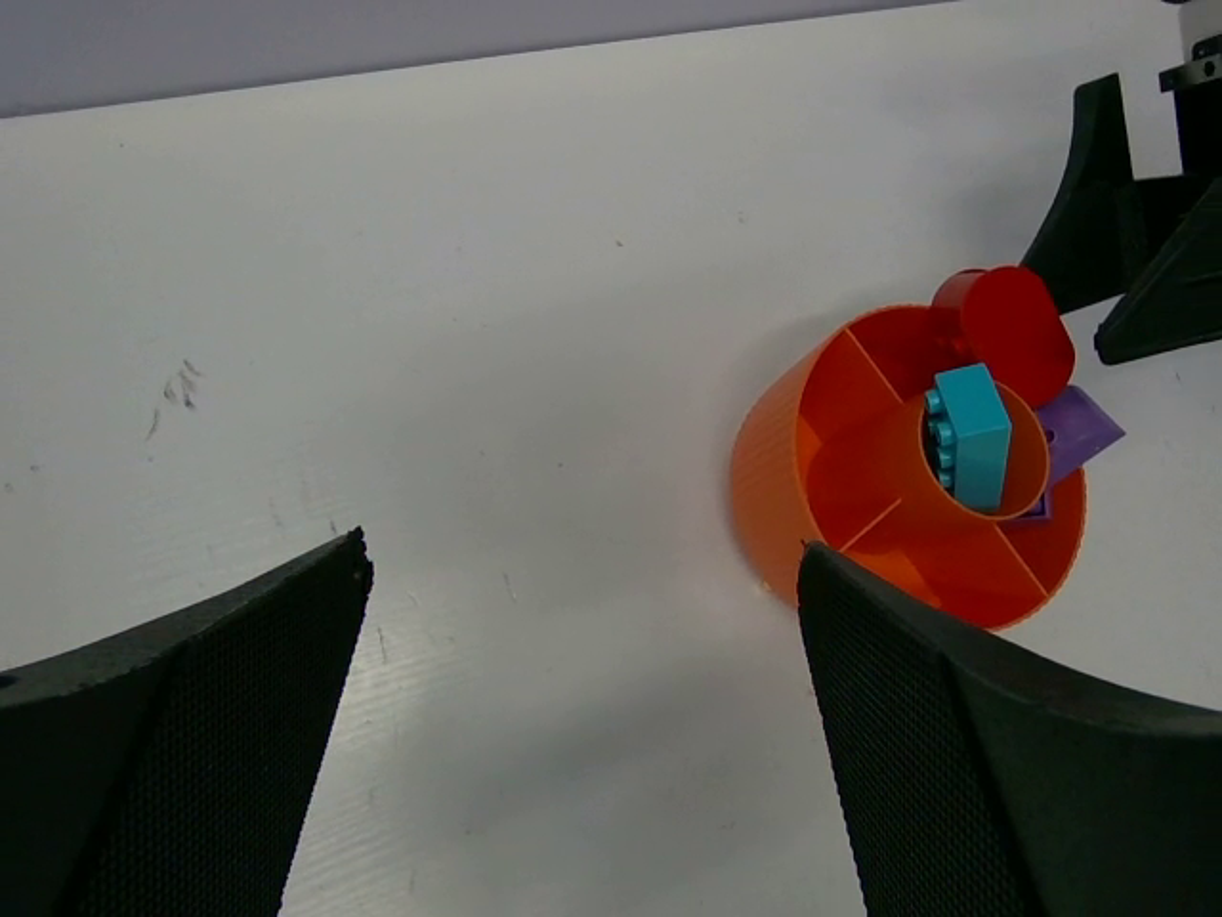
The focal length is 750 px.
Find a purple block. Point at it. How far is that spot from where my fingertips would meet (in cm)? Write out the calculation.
Where the fingertips would meet: at (578, 552), depth ≈ 14.9 cm
Purple block: at (1079, 430), depth ≈ 31.8 cm
Ahead = object depth - fingertip depth = 31.8 - 14.9 = 16.9 cm
Right of the fingertips ≈ 20.8 cm
Down from the fingertips ≈ -3.2 cm
Straight-line distance = √(ahead² + right² + down²) = √(16.9² + 20.8² + (-3.2)²) = 27.0 cm
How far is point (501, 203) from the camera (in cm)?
42.7
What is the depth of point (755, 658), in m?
0.377
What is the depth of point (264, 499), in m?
0.355
